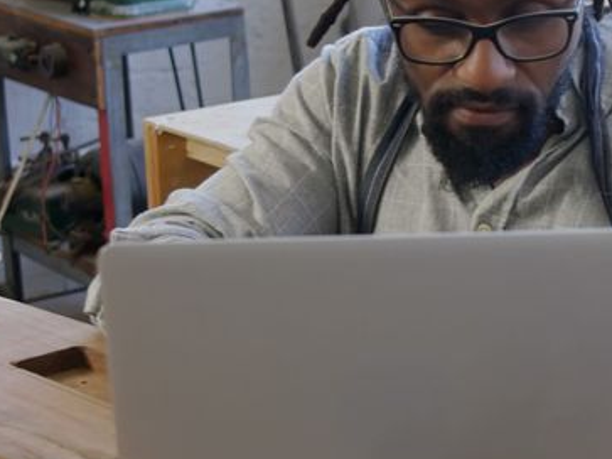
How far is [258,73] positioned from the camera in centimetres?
445

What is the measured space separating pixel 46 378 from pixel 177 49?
2770 millimetres

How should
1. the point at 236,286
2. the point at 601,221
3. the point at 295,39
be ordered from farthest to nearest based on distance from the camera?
the point at 295,39 → the point at 601,221 → the point at 236,286

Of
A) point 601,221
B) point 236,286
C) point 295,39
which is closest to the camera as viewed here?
point 236,286

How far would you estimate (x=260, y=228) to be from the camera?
1.71 metres

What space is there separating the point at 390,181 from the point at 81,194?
206 centimetres

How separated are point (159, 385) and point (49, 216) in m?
2.70

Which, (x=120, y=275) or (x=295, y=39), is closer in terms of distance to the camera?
(x=120, y=275)

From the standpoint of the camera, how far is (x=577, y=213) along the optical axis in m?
1.56

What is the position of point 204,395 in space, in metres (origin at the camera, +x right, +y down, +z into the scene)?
(-0.06, 0.09, 1.04)

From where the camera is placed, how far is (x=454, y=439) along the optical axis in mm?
1027

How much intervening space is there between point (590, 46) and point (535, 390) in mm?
598

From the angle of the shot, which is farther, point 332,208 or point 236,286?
point 332,208

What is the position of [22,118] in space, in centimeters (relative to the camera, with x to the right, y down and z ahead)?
(-63, -25, 412)

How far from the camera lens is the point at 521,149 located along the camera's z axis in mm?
1524

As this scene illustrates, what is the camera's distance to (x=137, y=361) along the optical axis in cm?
104

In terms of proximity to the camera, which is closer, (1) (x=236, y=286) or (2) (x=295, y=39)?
(1) (x=236, y=286)

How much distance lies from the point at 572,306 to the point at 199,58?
3.39 m

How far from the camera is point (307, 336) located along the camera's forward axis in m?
1.01

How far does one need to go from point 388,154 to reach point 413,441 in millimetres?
691

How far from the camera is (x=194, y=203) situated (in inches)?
68.0

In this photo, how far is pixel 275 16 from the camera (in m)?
4.42

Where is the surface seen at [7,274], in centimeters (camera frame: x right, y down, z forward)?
(-65, 10, 404)
